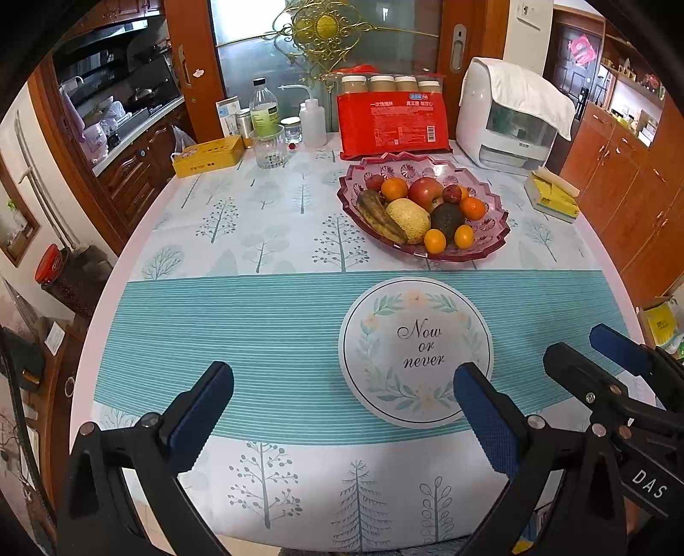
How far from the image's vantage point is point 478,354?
0.30 metres

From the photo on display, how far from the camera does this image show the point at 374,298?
1.143 feet

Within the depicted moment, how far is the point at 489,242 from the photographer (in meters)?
0.33

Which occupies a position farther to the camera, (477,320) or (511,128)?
(511,128)

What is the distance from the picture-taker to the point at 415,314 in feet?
1.09

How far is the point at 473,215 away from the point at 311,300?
285mm

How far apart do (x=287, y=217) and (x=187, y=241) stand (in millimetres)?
193

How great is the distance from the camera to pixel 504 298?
343 mm

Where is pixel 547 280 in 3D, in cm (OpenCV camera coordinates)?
(36.8, -1.7, 36.0)

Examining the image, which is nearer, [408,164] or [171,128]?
[408,164]

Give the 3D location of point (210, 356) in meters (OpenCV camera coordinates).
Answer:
(-0.168, 0.085, 0.303)

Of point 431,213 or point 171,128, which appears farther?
point 171,128

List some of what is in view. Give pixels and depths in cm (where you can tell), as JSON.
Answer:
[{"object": "yellow tin", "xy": [210, 155], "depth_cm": 53.4}, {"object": "pink glass fruit bowl", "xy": [489, 248]}, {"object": "browned banana", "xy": [380, 215], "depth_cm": 32.9}, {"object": "towel", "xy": [526, 87]}, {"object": "yellow melon", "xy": [409, 220], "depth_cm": 34.6}, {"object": "yellow box", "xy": [551, 193], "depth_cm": 42.8}]

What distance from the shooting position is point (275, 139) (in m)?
0.49

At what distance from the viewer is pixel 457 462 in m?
0.23

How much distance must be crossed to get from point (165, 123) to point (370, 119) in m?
1.64

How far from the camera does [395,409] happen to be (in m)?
0.27

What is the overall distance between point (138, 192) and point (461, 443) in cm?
175.4
